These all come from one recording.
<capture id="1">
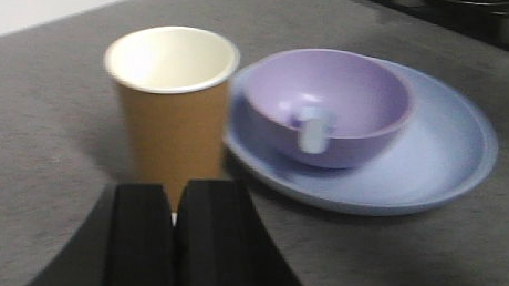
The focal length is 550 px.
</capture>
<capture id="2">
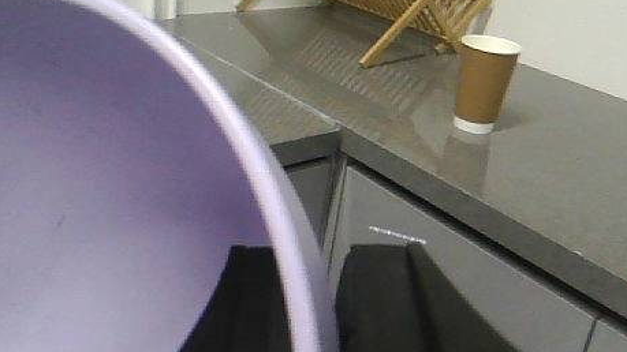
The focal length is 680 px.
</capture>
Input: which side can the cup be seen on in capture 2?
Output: right
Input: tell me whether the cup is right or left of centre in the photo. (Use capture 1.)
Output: left
